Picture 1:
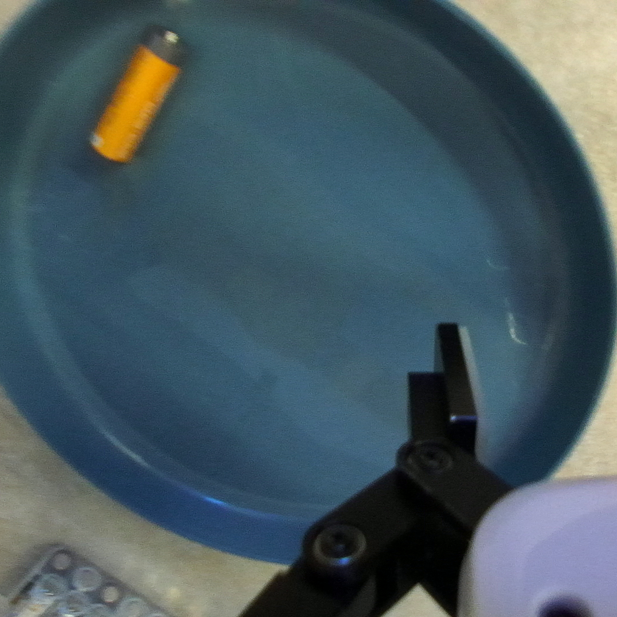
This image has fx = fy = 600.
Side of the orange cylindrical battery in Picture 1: left.
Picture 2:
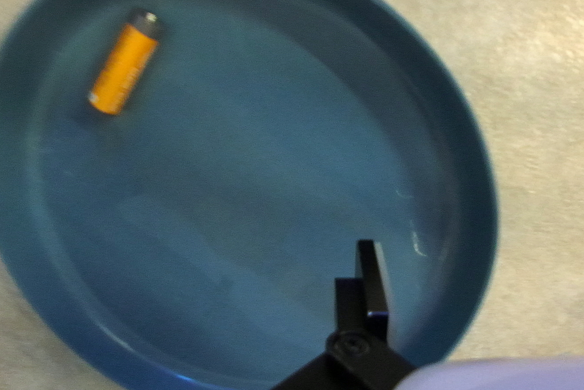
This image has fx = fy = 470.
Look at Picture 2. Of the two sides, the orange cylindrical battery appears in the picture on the left.
